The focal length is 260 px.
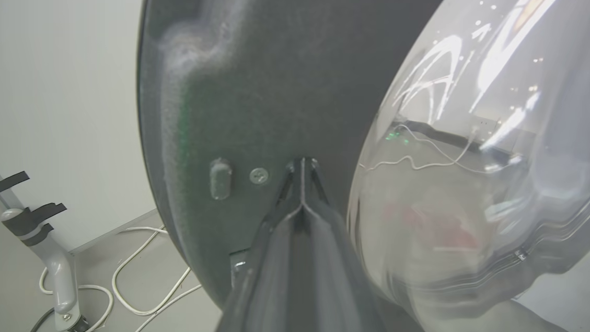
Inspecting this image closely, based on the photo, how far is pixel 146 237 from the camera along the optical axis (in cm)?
84.6

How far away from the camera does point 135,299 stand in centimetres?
66.7

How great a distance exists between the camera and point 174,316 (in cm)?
61.3

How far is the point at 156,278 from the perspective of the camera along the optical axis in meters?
0.709

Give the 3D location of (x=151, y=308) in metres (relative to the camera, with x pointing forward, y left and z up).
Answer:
(0.638, 0.347, -0.343)

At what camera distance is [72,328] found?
1.984 ft

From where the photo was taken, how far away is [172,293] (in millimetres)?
661

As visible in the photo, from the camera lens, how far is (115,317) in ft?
2.067

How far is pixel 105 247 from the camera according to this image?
825 mm

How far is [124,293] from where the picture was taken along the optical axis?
26.92 inches
